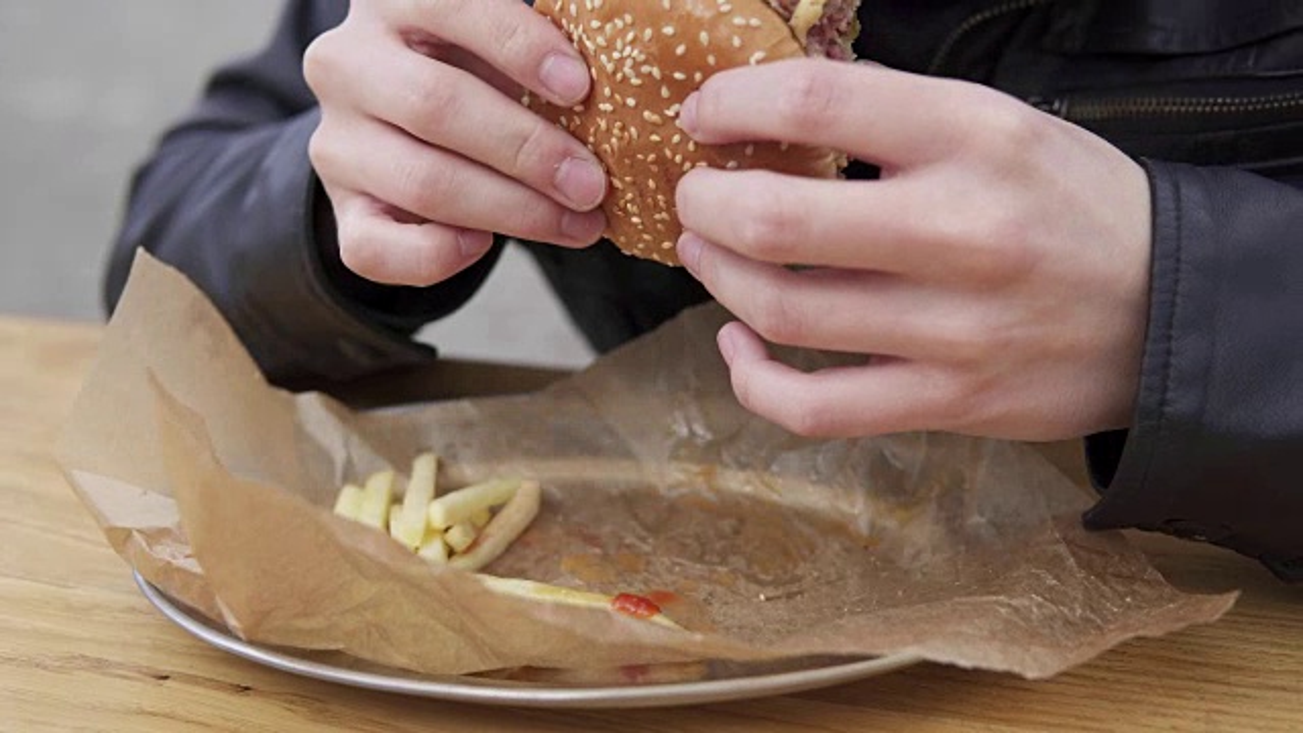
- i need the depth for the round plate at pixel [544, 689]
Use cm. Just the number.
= 64.4
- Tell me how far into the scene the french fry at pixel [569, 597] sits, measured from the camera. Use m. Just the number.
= 0.683
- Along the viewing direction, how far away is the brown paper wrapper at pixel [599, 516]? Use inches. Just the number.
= 31.5
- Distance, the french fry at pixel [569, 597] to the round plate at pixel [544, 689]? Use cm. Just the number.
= 4.5
